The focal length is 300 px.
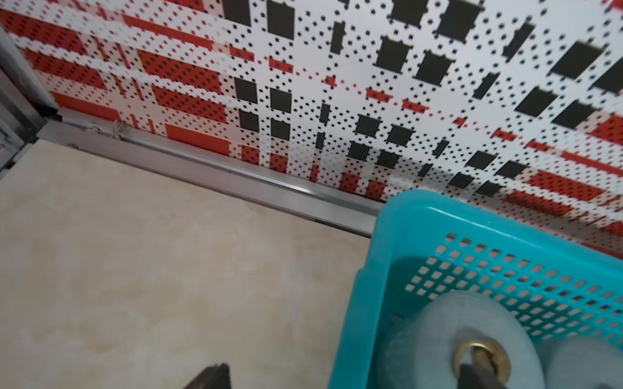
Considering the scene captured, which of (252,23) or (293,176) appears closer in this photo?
(252,23)

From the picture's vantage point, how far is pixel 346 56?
0.22 m

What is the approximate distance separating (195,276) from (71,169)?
0.15 m

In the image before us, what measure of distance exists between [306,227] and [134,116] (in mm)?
212

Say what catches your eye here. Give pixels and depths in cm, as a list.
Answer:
- blue-grey cylindrical tea canister (422, 364): 14.6 cm
- turquoise perforated plastic basket (418, 217): 18.2 cm

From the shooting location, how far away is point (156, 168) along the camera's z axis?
30.6cm

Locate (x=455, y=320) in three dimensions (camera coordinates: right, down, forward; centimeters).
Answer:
(8.0, 6.6, 15.4)

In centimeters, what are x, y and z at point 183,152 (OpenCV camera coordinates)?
(-12.8, -3.9, 32.0)

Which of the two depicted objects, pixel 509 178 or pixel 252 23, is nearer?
pixel 252 23

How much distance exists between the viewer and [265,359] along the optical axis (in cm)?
22.4

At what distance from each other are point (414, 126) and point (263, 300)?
190 millimetres

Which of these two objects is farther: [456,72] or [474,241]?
[456,72]

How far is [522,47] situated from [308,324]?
24.1 centimetres

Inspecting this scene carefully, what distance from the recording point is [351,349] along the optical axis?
0.14 meters

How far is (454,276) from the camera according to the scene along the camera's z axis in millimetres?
210

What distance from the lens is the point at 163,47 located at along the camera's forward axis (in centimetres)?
25.7

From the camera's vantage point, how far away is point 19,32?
0.933ft

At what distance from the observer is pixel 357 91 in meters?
0.24
